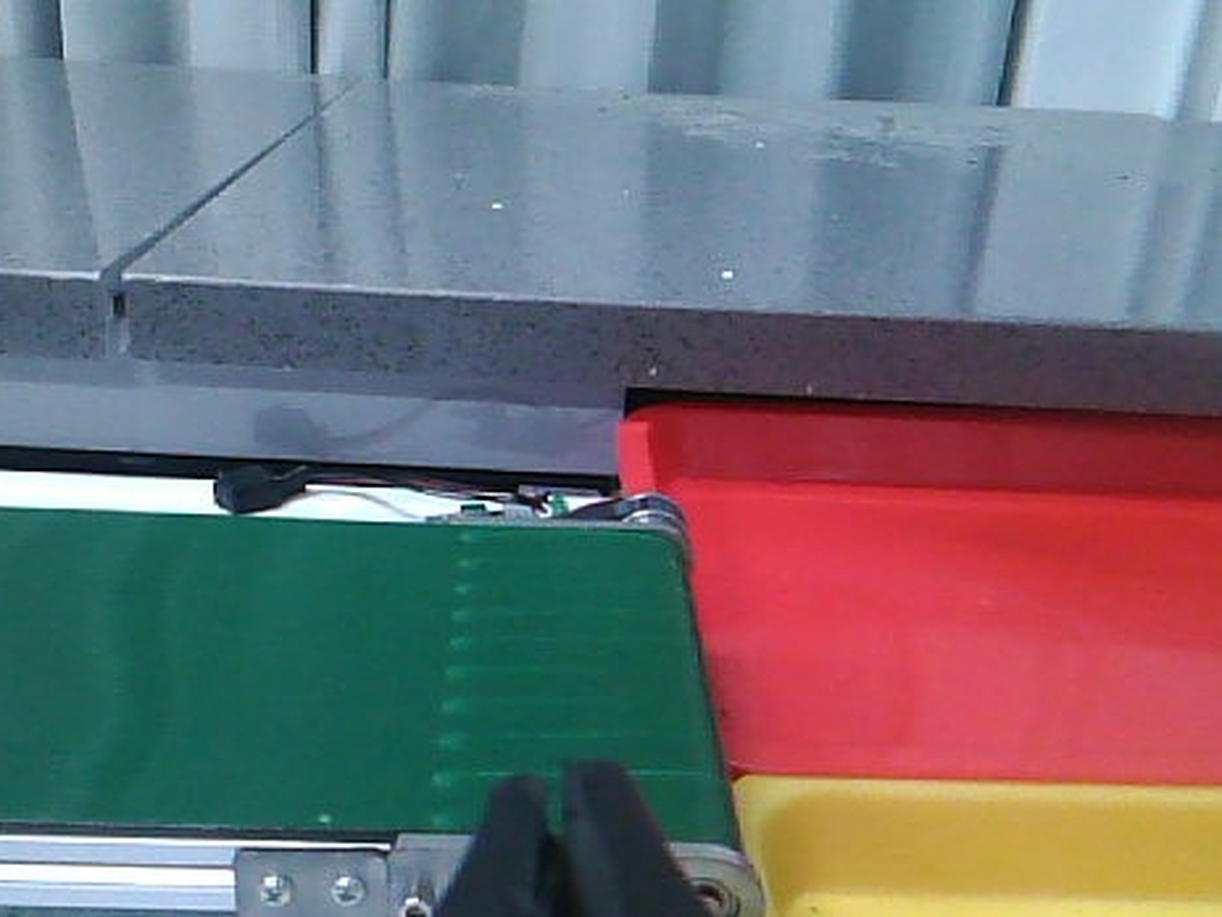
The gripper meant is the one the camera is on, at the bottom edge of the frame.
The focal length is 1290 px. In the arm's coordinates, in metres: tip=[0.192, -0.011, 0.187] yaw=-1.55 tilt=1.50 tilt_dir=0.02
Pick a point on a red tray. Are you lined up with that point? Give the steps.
Red tray: at (944, 594)
Where the gripper would land if it went straight down: below the image
Offset right in the image ≈ 0.150 m
Offset up in the image ≈ 0.359 m
Image right, in the arm's axes = (cos(yaw), sin(yaw)) = (cos(-1.55), sin(-1.55)) = (0.021, -1.000)
Image up, in the arm's axes = (-sin(yaw), cos(yaw)) = (1.000, 0.021)
Move = offset right × image right + offset up × image up = 0.150 × (0.021, -1.000) + 0.359 × (1.000, 0.021) = (0.362, -0.142) m
Goal = tip + move = (0.192, -0.011) + (0.362, -0.142) = (0.554, -0.153) m
Length of the move = √(0.362² + (-0.142)²) = 0.389 m
Lined up (within 0.02 m)? 0.389 ≥ 0.02, so no
